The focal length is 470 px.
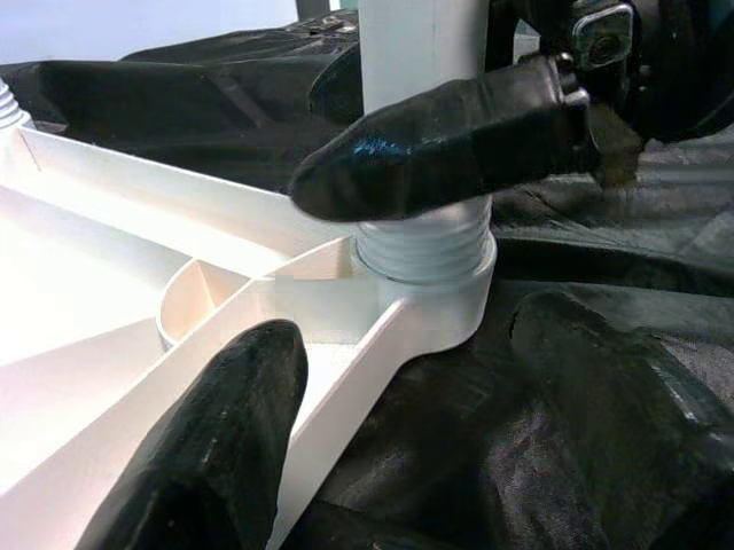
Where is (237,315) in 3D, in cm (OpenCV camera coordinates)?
(-4.1, 1.2, 14.0)

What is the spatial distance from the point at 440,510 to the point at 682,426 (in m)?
0.08

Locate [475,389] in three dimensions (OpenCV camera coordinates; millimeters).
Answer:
(33, 37, 153)

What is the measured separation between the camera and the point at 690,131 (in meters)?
0.11

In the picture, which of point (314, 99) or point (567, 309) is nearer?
point (567, 309)

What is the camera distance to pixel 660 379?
0.210 ft

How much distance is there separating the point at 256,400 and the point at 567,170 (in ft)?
0.26

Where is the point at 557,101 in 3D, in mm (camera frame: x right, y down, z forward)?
(37, -35, 93)

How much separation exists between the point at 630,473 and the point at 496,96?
2.87 inches

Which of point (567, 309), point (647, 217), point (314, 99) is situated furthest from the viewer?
point (647, 217)

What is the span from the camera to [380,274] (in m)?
0.15

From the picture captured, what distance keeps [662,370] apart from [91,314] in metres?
0.20

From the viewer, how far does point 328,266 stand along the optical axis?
0.16 m

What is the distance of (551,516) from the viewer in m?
0.12

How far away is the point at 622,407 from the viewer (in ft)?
0.22

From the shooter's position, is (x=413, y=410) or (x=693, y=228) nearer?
(x=413, y=410)

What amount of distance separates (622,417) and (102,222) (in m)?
0.20

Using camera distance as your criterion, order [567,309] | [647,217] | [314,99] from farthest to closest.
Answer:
[647,217]
[314,99]
[567,309]

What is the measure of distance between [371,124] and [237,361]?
5.9 centimetres

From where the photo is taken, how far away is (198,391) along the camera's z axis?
7.1cm

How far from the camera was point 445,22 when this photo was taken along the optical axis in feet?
0.34

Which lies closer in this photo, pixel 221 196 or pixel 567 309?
pixel 567 309

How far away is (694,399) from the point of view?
0.06 m
